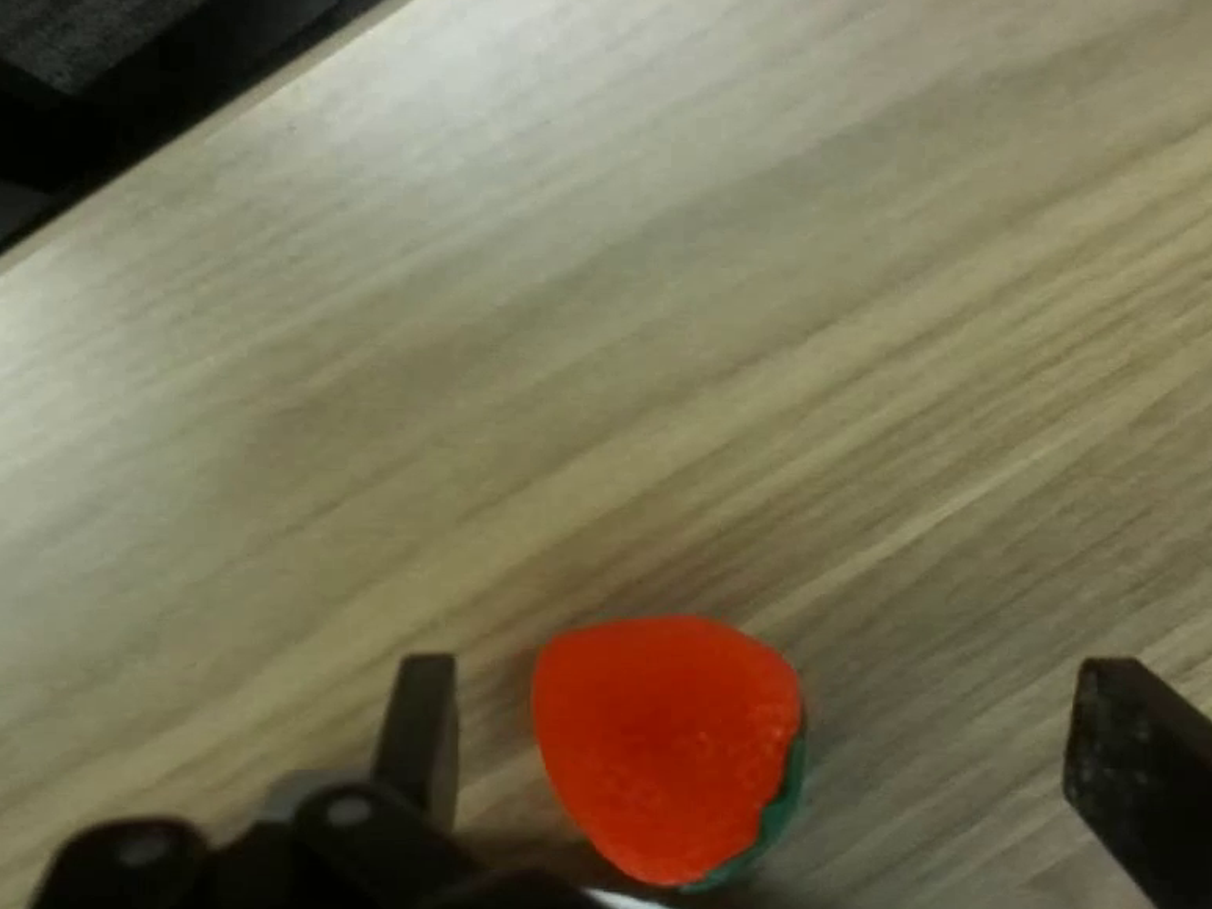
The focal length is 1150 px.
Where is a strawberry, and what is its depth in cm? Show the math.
Position in the image: (664, 745)
Opposite edges: (659, 616), (686, 889)
Size in pixels = √((686 − 659)² + (889 − 616)²) = 274 px
Real size ≈ 4.5 cm
Depth = focal length × real size ÷ size in pixels = 1150 × 4.5 ÷ 274 = 18.9 cm
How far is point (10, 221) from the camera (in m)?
1.141
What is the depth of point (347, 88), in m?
0.193
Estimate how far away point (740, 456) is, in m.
0.212
